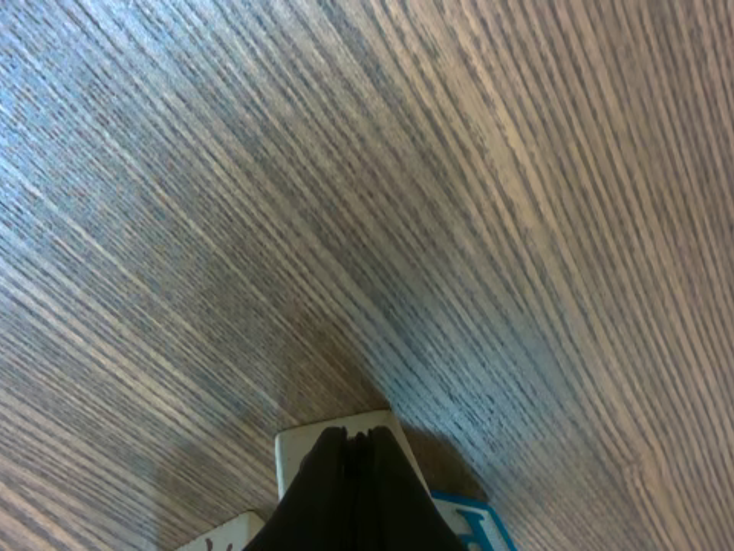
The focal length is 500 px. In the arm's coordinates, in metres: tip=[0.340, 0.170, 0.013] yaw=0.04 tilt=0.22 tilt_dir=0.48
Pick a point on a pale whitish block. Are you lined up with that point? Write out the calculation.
Pale whitish block: at (297, 438)
Spot straight below the gripper: (337, 381)
Gap right in the image: about -0.011 m
Gap up in the image: about -0.013 m
Image right, in the arm's axes = (cos(yaw), sin(yaw)) = (cos(0.04), sin(0.04)) = (0.999, 0.040)
Image up, in the arm's axes = (-sin(yaw), cos(yaw)) = (-0.040, 0.999)
Move = gap right * image right + gap up * image up = -0.011 * (0.999, 0.040) + (-0.013) * (-0.040, 0.999) = (-0.010, -0.013) m
New position = tip + move = (0.340, 0.170) + (-0.010, -0.013) = (0.330, 0.157) m
Length of the move = sqrt((-0.010)^2 + (-0.013)^2) = 0.016 m
Lined up (within 0.02 m)? 0.016 < 0.02, so yes
